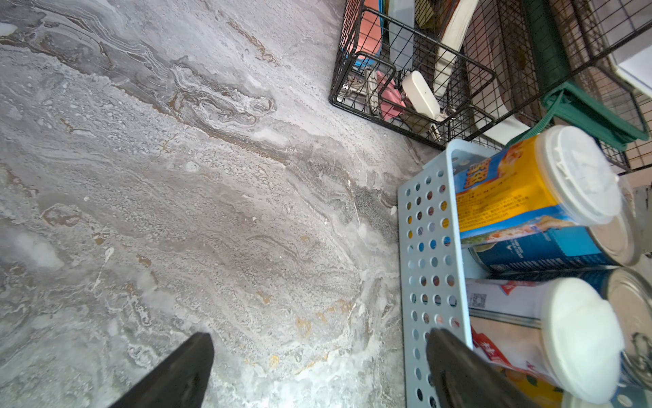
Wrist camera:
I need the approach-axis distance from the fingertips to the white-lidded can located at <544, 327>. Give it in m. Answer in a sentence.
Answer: The approach-axis offset between the TCP and the white-lidded can located at <544, 327> is 0.027 m.
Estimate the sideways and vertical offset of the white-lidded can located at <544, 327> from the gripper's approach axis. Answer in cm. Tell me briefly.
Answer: Go 13.2 cm right and 3.1 cm down.
